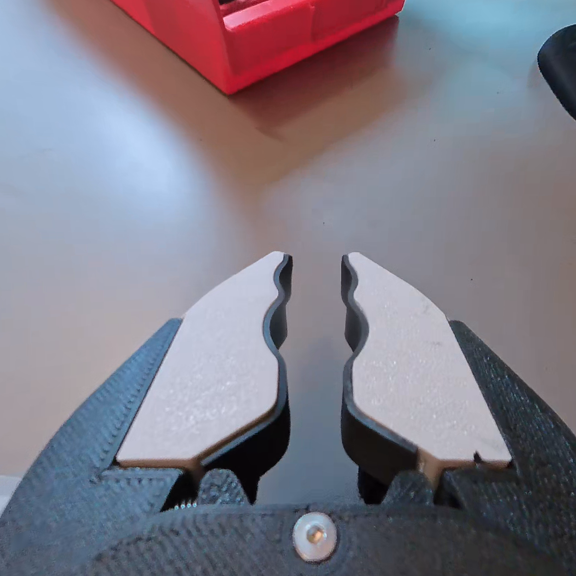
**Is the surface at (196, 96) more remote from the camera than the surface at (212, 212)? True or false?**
true

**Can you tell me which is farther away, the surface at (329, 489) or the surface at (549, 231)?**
the surface at (549, 231)

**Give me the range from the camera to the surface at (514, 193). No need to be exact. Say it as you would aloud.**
twenty-two centimetres

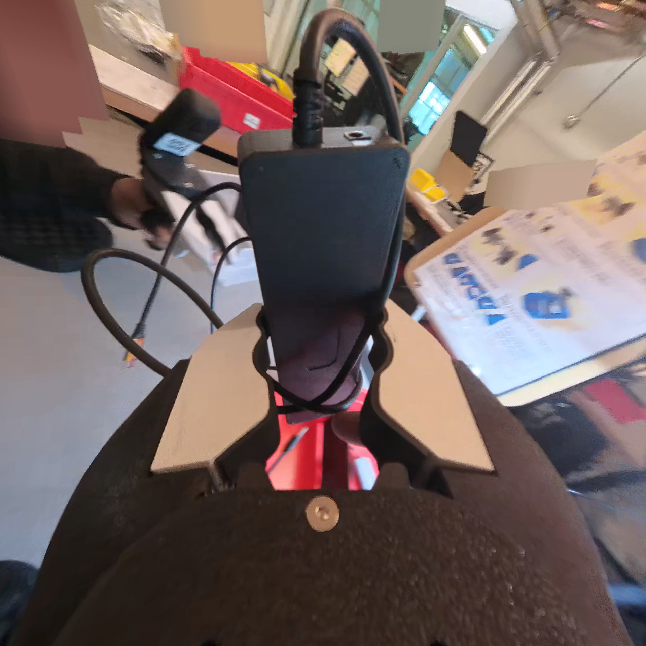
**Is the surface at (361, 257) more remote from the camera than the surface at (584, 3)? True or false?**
false

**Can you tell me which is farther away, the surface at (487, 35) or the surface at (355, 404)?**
the surface at (487, 35)

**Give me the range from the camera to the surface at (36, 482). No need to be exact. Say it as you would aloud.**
twenty-four centimetres

